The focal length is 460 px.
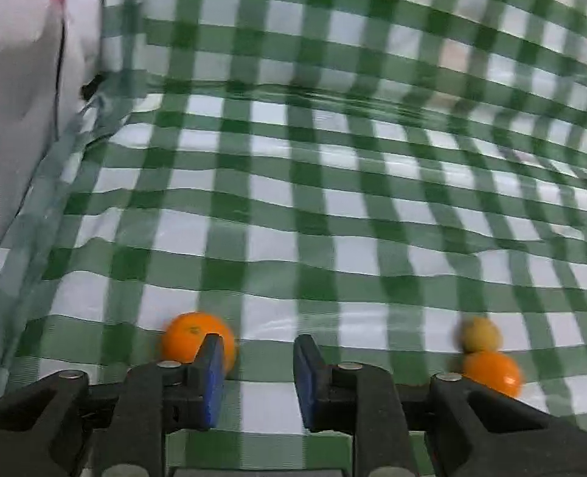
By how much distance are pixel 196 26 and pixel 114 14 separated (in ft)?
0.277

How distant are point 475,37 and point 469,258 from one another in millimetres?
247

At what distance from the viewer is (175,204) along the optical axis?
31.6 cm

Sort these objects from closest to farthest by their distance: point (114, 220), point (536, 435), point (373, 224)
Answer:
point (536, 435) < point (114, 220) < point (373, 224)

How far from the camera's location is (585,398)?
11.17 inches

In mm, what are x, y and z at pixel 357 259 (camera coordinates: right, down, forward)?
(46, 15, 326)

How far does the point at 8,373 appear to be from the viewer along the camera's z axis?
0.662 feet

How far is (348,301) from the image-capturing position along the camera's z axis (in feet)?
0.981

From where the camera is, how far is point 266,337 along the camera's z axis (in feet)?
0.874

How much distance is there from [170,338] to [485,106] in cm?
42.9

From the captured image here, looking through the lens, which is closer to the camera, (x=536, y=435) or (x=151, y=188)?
(x=536, y=435)

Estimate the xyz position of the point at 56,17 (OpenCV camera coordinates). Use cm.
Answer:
(-15.9, -15.1, 25.1)

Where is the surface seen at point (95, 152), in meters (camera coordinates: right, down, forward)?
(-0.163, -0.071, 0.344)

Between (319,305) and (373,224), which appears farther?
(373,224)

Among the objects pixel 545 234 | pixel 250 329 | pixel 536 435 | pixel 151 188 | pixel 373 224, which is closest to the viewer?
pixel 536 435

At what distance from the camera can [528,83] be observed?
0.458 metres

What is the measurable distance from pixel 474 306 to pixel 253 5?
32.6 centimetres

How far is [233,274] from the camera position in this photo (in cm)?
29.0

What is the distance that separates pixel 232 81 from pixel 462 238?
10.37 inches

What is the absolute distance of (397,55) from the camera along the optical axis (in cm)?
43.1

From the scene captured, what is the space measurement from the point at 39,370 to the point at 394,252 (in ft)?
0.842

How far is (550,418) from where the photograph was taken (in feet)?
0.240
